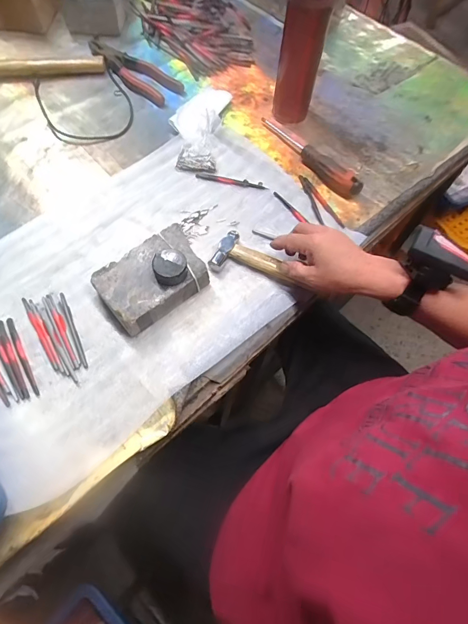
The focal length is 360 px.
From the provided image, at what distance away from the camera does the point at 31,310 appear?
437 mm

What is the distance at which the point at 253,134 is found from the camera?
1.909ft

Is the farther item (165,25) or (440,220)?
(440,220)

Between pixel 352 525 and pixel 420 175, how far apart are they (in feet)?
1.73

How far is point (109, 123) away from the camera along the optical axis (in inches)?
23.40

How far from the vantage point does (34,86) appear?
613 millimetres

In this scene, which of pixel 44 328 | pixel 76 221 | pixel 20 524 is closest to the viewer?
pixel 20 524

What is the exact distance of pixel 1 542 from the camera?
33.6cm

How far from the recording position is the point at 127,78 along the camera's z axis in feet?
2.06

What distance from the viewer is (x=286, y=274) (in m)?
0.43

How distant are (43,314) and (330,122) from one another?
53.1 cm

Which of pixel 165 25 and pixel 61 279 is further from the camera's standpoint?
pixel 165 25

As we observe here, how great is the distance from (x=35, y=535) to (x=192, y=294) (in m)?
0.29

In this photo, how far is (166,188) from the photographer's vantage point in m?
0.53

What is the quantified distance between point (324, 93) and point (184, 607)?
1.05m

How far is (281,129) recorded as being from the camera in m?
0.59

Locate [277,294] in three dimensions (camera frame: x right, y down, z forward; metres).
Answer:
(0.054, -0.022, 0.458)

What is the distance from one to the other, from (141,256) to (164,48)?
0.49m

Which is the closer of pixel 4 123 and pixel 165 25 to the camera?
pixel 4 123

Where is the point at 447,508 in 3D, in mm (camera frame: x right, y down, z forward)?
(102, 94, 174)

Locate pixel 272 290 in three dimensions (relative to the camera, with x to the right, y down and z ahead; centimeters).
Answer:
(4.9, -2.7, 46.2)

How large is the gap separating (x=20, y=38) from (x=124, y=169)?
0.42 meters

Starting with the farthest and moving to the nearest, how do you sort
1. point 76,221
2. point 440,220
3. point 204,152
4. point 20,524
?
point 440,220 → point 204,152 → point 76,221 → point 20,524
